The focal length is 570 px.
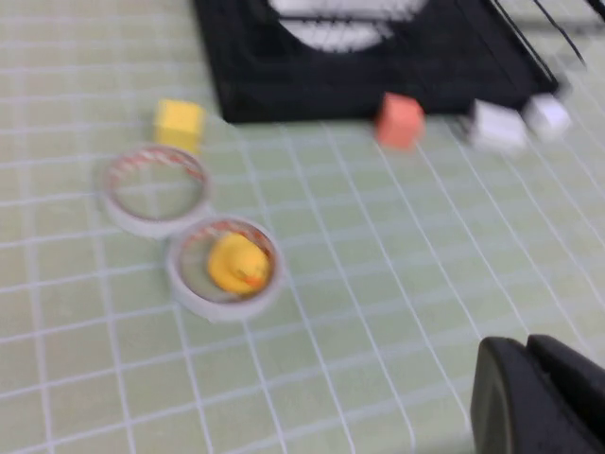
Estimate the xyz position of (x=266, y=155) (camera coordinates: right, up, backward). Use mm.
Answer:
(-33, 78, -560)

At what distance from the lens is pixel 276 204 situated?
52.6 centimetres

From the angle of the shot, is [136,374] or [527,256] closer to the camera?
[136,374]

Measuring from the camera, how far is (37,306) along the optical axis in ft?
1.383

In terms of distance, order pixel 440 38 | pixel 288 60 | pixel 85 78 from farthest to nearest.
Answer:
pixel 440 38 > pixel 288 60 > pixel 85 78

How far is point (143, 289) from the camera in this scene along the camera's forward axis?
17.59 inches

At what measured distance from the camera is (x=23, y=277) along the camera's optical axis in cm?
43.3

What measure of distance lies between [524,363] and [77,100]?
1.768 ft

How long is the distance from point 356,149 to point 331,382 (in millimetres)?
258

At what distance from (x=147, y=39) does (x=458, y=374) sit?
1.530 ft

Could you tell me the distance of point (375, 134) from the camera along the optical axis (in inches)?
24.00

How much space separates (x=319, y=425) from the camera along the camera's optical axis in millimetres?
414

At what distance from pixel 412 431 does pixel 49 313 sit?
11.08 inches

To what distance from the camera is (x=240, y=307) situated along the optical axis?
0.436 m

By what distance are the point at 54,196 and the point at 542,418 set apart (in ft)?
1.542

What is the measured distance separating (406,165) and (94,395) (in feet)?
1.220

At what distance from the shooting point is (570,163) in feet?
2.174

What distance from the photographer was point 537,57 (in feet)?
2.392

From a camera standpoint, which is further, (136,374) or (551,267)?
(551,267)

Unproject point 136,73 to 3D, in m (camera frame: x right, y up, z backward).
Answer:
(-0.167, 0.166, -0.589)

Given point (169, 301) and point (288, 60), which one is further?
point (288, 60)

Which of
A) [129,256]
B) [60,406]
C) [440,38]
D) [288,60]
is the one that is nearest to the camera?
[60,406]

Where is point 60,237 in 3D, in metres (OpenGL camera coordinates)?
(-0.191, -0.002, -0.459)
